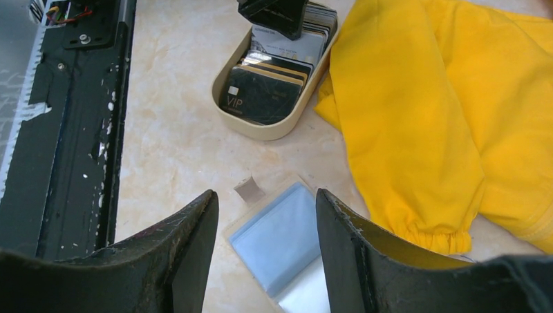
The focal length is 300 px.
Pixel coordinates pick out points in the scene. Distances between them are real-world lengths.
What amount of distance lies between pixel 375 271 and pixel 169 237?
0.06 m

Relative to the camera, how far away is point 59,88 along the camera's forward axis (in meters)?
0.39

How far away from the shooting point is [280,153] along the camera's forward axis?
0.34m

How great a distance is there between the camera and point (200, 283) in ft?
0.37

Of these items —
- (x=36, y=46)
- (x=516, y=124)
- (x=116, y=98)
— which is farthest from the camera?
(x=36, y=46)

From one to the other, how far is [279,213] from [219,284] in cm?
9.2

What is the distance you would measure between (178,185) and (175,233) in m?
0.26

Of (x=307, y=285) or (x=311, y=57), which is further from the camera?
(x=311, y=57)

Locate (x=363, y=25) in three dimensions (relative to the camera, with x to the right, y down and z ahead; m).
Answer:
(0.097, -0.146, 0.331)

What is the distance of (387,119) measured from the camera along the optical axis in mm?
311

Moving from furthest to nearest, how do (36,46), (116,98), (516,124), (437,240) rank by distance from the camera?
(36,46)
(116,98)
(516,124)
(437,240)

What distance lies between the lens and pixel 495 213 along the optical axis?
0.932ft

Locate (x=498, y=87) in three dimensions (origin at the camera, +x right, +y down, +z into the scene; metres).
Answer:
(0.240, -0.075, 0.322)

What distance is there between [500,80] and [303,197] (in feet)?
0.82

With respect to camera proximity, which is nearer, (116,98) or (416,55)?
(416,55)

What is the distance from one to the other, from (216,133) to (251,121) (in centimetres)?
4.7

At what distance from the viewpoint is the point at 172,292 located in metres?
0.08

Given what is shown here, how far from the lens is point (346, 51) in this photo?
13.12 inches

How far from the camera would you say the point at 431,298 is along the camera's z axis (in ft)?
0.16

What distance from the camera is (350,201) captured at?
1.052 feet

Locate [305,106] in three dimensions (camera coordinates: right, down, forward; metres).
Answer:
(0.033, -0.059, 0.348)

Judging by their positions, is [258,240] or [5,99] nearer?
[258,240]

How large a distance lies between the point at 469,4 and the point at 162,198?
42.6 cm
